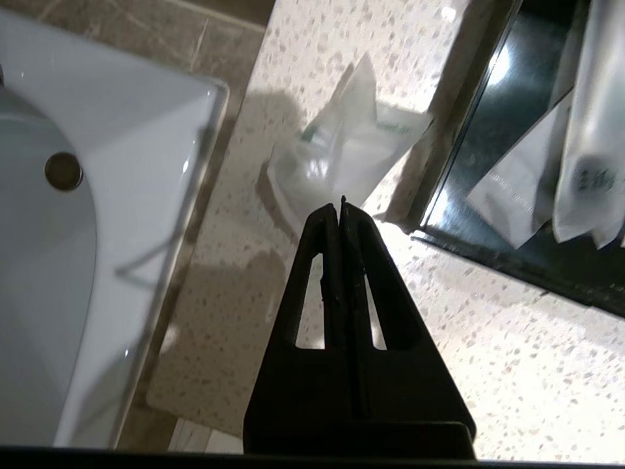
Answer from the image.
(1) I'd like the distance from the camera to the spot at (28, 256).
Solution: 91.1 centimetres.
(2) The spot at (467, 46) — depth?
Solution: 22.2 centimetres.
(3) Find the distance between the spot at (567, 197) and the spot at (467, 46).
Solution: 9.3 centimetres.
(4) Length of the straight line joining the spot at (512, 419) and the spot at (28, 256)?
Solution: 100.5 centimetres.
